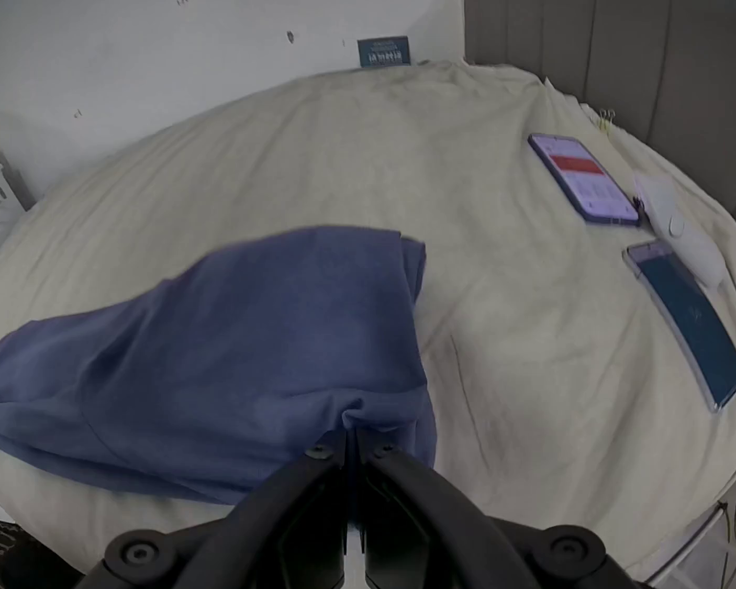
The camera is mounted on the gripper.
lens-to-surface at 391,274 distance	0.154m
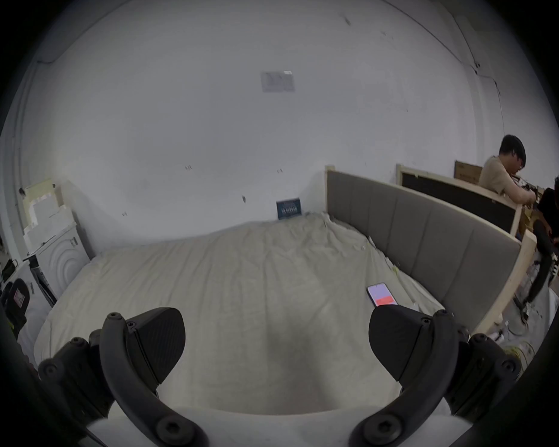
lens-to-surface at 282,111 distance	0.990m
